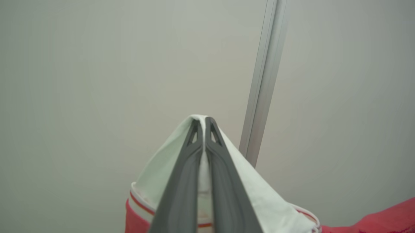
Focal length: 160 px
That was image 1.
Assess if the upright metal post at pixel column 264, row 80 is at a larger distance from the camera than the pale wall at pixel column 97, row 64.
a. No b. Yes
b
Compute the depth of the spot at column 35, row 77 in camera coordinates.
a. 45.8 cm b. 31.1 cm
b
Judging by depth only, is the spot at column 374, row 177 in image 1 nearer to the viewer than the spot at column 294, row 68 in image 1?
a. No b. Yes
a
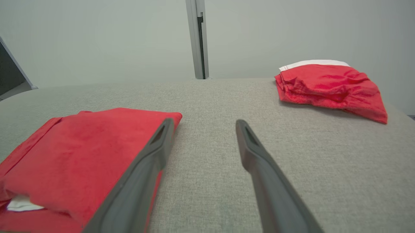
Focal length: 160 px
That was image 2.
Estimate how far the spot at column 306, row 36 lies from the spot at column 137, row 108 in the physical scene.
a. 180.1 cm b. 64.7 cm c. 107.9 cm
b
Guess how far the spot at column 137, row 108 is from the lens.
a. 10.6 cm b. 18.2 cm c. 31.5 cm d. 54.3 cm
c
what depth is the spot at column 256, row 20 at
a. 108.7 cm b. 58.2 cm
b
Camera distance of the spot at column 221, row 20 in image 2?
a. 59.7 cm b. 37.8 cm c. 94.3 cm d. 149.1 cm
a
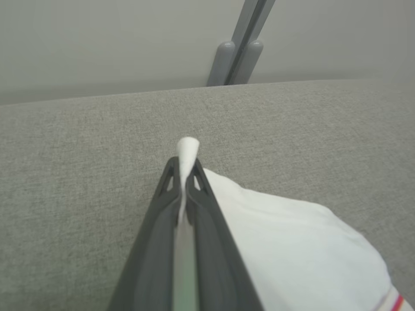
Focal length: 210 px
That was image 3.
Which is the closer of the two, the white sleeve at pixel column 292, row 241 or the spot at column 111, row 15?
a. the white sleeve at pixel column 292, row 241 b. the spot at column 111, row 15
a
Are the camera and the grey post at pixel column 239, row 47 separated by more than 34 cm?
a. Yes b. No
a
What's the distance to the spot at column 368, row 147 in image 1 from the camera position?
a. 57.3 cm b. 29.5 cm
a
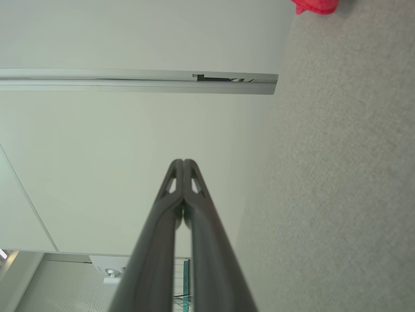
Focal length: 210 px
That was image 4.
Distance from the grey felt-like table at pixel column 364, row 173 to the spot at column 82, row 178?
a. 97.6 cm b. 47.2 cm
a
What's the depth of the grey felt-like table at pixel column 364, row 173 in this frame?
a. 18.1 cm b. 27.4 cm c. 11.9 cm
a
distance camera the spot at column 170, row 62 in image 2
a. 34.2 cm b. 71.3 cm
b
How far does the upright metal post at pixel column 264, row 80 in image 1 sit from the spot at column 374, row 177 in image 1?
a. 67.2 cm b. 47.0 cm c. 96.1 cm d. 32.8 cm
a
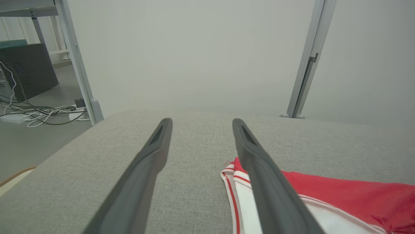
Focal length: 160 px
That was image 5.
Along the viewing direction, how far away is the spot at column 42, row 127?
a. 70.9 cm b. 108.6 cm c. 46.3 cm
b
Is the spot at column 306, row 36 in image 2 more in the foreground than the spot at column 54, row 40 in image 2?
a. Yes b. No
a
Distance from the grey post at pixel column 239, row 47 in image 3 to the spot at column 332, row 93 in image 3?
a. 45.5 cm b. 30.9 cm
b
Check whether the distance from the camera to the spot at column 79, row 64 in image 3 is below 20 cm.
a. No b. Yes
a
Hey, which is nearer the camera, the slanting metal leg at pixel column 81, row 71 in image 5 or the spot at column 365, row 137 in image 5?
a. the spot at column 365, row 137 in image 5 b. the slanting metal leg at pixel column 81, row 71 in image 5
a
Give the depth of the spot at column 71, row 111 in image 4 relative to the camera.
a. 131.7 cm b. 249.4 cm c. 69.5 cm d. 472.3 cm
c
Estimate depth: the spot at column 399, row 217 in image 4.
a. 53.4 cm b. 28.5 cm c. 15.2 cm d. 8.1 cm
c
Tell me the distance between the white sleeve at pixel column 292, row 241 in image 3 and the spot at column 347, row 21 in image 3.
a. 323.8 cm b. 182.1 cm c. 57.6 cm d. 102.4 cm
c
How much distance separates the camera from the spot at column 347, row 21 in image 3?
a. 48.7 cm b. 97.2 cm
a
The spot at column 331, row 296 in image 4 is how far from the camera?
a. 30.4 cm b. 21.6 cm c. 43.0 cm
b
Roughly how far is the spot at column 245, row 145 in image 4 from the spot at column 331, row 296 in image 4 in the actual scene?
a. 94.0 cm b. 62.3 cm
b
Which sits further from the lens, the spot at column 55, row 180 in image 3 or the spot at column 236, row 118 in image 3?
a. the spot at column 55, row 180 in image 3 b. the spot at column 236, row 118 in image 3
b
